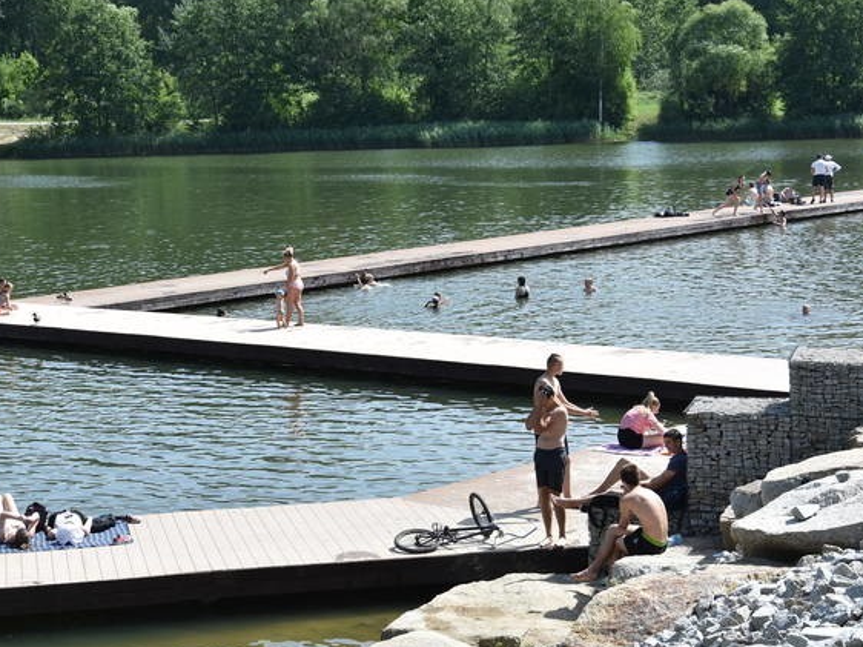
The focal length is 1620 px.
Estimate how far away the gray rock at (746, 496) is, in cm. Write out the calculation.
Endpoints: (761, 480), (735, 518)
Physical size ≈ 38.6 cm
Size in the image = √((761 - 735)² + (518 - 480)²) = 46 px
Depth = focal length · physical size / size in the image = 1620 · 38.6 / 46 = 1359.4 cm
